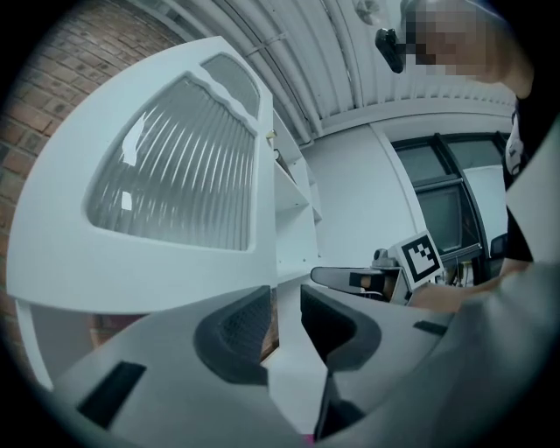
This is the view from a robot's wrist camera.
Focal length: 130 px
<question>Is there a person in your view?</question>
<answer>Yes, on the right.</answer>
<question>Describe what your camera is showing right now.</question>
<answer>A fisheye view shows a white cabinet with a ribbed clear panel in its door, while a person on the right holds a device bearing a black-and-white square marker.</answer>
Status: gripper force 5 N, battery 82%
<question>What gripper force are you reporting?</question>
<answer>My gripper force is 5 N.</answer>
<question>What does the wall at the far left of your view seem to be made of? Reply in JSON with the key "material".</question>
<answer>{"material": "brick"}</answer>
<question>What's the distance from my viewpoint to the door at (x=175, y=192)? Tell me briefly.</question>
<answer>Around 0.111 metres.</answer>
